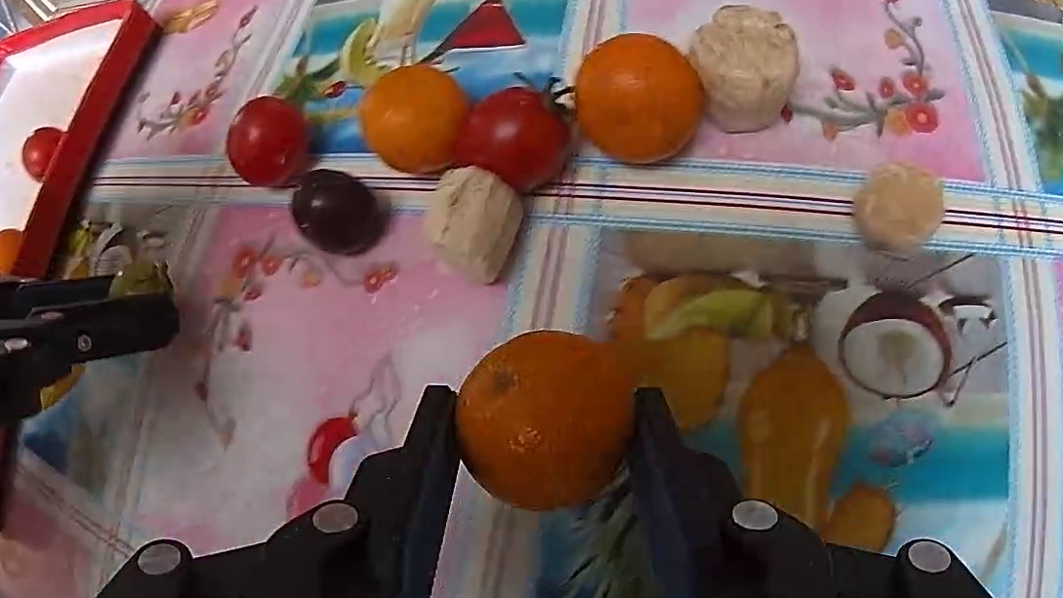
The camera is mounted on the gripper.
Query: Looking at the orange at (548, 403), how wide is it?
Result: 3.3 centimeters
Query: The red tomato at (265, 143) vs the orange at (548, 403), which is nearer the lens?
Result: the orange
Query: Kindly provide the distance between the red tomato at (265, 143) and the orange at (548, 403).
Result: 14.1 centimeters
